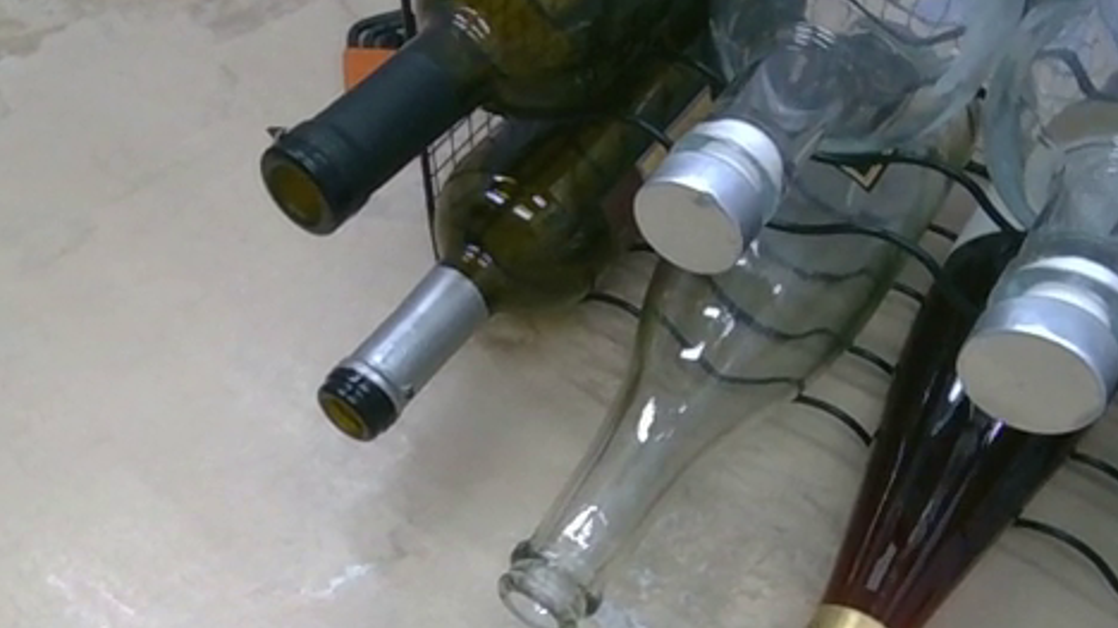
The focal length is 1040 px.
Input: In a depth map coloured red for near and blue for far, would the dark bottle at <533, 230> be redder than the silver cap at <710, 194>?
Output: No.
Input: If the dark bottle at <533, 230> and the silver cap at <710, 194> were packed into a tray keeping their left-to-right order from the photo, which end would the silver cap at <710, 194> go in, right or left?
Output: Right.
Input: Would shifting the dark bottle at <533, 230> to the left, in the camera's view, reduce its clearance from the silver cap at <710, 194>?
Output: No.
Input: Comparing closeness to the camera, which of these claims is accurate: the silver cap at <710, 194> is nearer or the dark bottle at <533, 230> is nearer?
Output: The silver cap is nearer.
